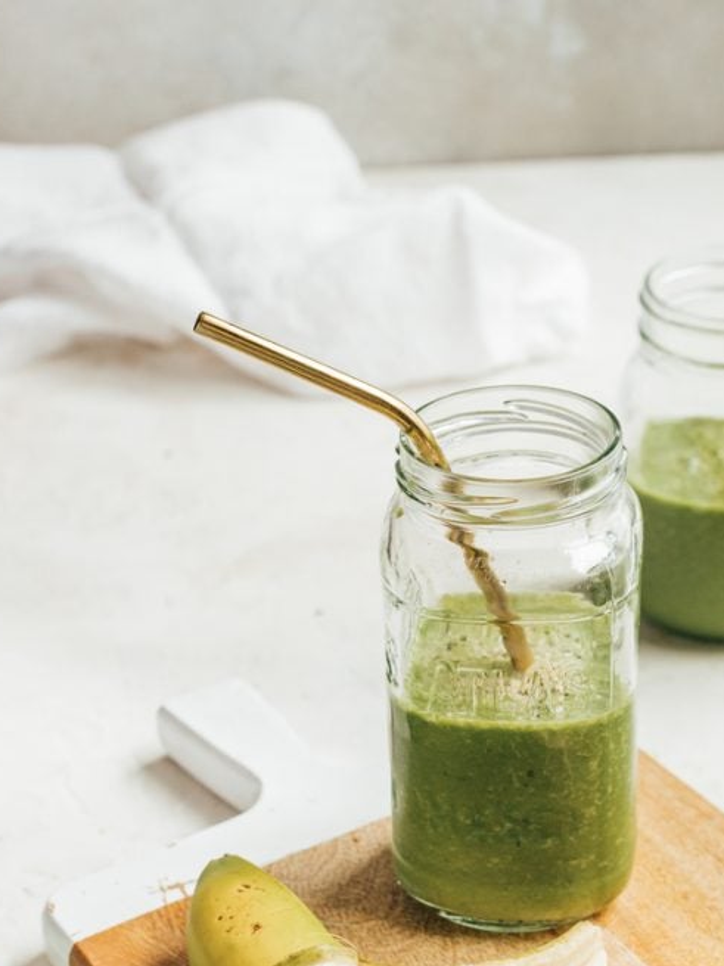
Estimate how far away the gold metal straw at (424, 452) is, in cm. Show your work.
Endpoints: (200, 311), (531, 661)
Real size ≈ 15.7 cm
Apparent size = √((531 - 200)² + (661 - 311)²) = 482 px
Focal length ≈ 3420 px
Distance from the camera = focal length · real size / apparent size = 3420 · 15.7 / 482 = 111.4 cm
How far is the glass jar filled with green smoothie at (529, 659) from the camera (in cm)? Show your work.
Endpoints: (512, 385), (512, 933)
Real size ≈ 18.4 cm
Apparent size = 933 - 385 = 548 px
Distance from the camera = focal length · real size / apparent size = 3420 · 18.4 / 548 = 114.8 cm
